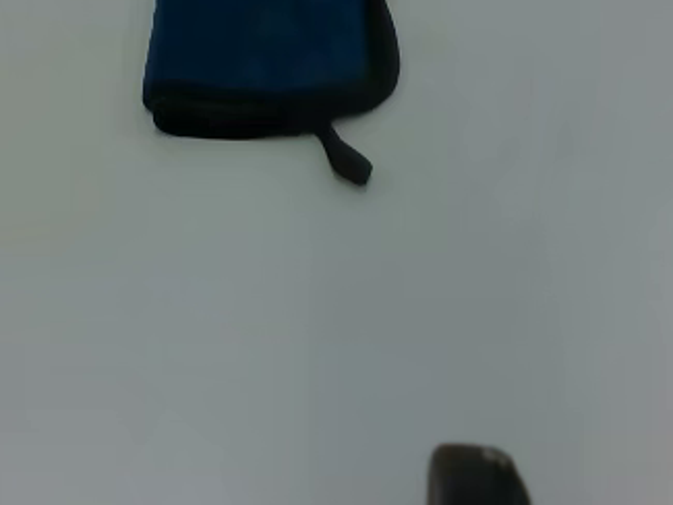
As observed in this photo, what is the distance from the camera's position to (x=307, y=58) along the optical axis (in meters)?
0.573

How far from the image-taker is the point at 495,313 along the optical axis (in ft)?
1.740

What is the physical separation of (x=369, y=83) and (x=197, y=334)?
0.144 m

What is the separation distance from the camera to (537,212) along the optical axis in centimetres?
55.6

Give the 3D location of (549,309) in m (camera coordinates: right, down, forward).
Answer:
(0.088, 0.023, 0.533)

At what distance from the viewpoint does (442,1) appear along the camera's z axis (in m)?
0.612

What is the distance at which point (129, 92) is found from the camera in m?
0.576

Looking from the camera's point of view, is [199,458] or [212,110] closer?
[199,458]

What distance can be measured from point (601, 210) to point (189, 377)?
194mm

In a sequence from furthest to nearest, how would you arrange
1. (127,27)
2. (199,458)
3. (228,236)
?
(127,27) > (228,236) > (199,458)

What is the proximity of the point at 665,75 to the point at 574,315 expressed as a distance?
0.137 m

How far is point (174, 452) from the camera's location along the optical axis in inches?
19.40

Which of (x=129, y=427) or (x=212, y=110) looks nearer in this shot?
(x=129, y=427)

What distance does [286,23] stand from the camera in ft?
1.908

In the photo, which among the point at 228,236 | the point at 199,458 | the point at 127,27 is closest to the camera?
the point at 199,458

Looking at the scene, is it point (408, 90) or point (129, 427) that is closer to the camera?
point (129, 427)

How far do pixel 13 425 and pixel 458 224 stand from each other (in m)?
0.205

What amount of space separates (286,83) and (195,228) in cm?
8.0

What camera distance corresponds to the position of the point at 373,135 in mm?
572

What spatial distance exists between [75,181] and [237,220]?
0.075 meters

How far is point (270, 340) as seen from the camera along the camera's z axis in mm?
518

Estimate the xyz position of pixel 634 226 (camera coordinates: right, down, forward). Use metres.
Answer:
(0.127, -0.012, 0.555)

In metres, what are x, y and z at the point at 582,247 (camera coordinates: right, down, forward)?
(0.104, -0.003, 0.549)
